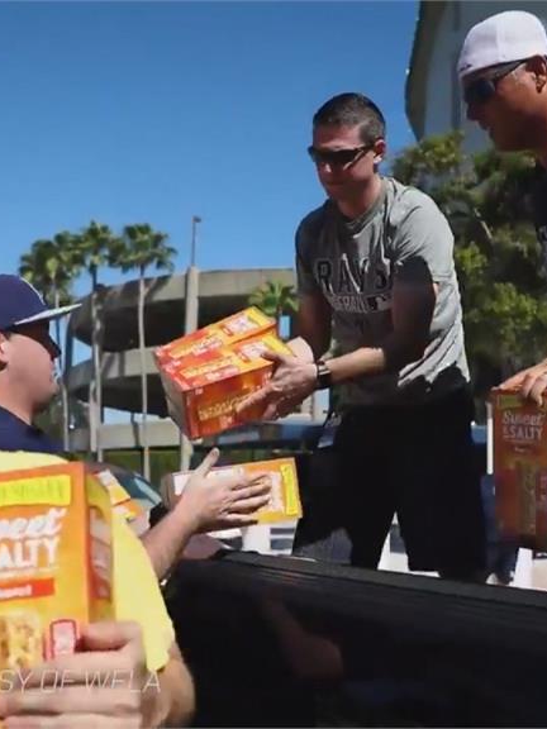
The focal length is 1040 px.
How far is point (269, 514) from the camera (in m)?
2.738
